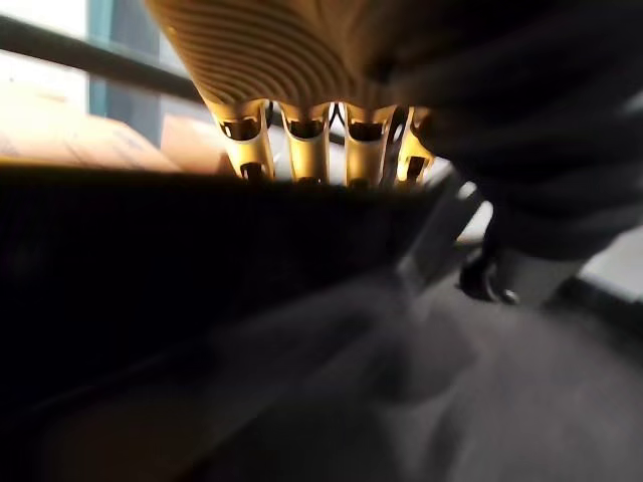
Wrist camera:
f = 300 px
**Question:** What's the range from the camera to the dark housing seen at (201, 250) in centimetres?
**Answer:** 9.4

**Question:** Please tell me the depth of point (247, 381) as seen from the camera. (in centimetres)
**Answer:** 10.4

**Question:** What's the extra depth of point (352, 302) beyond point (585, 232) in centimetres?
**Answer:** 7.6

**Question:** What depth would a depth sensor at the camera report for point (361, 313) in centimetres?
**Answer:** 14.5

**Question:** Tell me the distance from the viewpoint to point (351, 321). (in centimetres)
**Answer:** 14.0

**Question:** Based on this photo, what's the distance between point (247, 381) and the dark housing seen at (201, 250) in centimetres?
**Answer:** 4.7

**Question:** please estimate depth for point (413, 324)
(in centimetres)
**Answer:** 10.8

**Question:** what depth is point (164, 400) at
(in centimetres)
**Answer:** 8.9

